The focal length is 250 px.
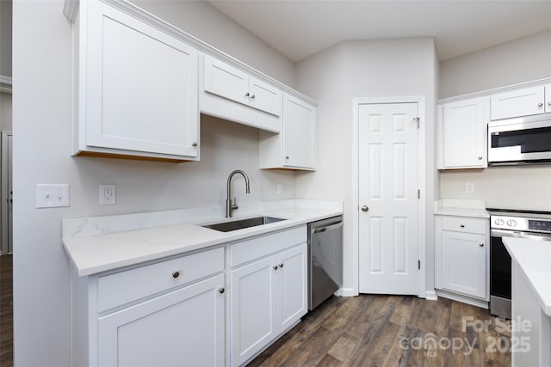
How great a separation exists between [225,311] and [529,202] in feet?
10.3

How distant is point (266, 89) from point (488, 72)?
2604 millimetres

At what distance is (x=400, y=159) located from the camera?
100 inches

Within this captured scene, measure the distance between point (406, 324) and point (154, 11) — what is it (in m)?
3.05

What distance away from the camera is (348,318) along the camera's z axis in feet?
7.04

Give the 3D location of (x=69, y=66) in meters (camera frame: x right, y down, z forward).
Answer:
(-1.13, -0.64, 1.36)

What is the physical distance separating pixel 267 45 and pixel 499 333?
10.9 ft

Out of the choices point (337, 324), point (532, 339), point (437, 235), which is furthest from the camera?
point (437, 235)

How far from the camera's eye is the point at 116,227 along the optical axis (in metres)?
1.49

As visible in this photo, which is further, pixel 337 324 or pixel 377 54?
pixel 377 54

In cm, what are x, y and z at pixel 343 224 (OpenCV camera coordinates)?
(71, 44, 261)

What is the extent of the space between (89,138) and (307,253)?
1672mm

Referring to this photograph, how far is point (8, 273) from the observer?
2.61 metres

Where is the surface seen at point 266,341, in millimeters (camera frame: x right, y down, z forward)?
(-60, 1055, 1648)

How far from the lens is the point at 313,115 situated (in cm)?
277

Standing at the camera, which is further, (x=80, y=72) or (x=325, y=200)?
(x=325, y=200)

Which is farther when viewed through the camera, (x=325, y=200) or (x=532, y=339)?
(x=325, y=200)

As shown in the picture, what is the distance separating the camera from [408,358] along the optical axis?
5.38ft

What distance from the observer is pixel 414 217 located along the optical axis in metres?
2.52

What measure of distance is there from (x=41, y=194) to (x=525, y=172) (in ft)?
13.1

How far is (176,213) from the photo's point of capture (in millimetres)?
1785

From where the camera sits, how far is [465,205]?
283 centimetres

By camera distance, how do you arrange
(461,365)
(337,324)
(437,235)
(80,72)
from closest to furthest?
(80,72)
(461,365)
(337,324)
(437,235)
